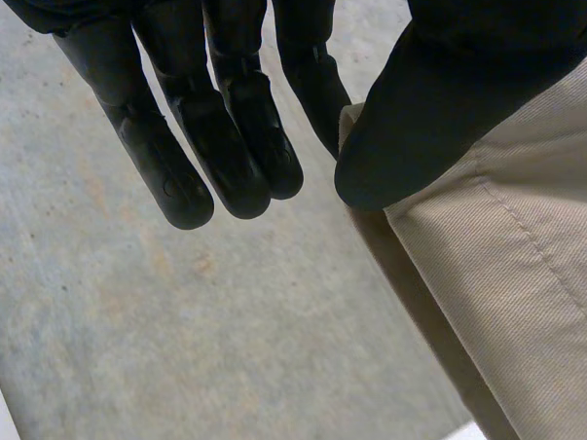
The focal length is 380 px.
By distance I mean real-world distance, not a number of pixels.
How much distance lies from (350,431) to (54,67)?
29.25 inches

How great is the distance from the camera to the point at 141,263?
0.578 meters

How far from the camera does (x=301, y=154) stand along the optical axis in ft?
2.099

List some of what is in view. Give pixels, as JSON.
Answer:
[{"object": "cloth", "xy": [502, 268]}]

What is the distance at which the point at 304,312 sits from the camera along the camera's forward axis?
0.595 metres

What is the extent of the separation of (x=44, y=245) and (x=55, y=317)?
109mm

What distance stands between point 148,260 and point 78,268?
0.337 feet

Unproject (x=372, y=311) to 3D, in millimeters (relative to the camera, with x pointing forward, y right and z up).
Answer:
(609, 125, -145)

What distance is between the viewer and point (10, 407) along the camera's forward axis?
0.525 metres

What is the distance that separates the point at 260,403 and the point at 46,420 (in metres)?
0.301

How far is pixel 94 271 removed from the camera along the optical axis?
22.37 inches

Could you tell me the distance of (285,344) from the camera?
0.584 meters

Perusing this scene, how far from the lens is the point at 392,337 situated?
605mm

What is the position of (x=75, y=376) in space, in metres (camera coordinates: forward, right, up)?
(0.541, -0.314, -0.225)

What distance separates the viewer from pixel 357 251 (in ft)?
2.044
